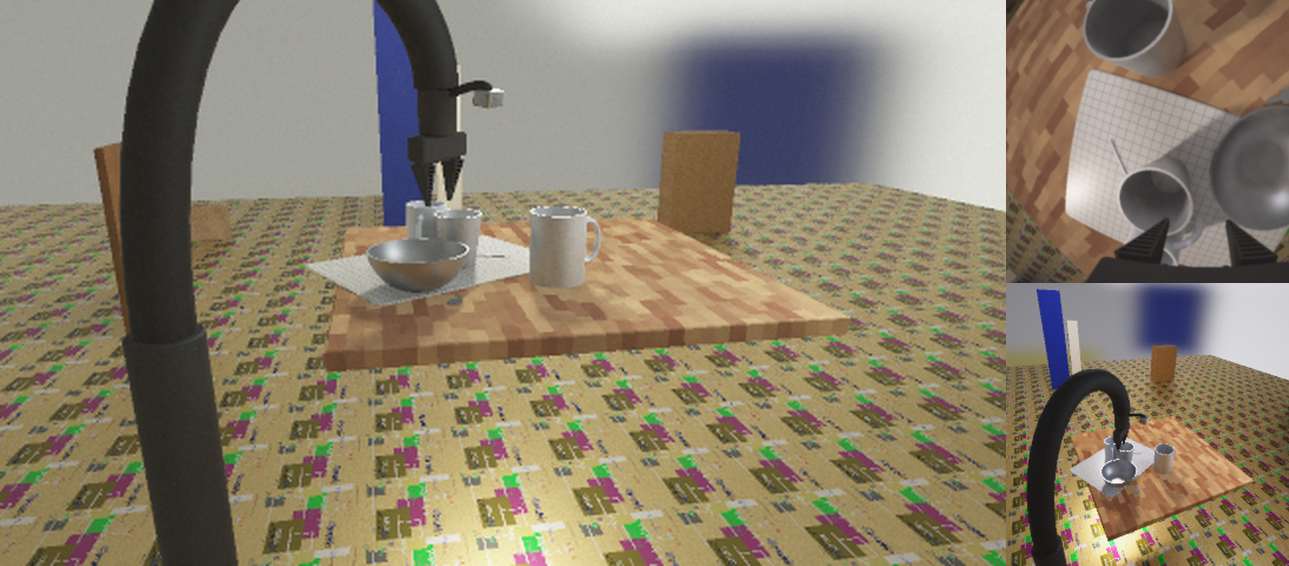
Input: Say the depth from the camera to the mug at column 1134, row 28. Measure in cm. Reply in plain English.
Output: 25.8 cm.
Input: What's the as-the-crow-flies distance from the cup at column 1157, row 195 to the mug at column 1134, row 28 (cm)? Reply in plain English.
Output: Approximately 24.1 cm.
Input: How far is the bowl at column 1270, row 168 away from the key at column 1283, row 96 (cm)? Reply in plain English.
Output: approx 10.3 cm
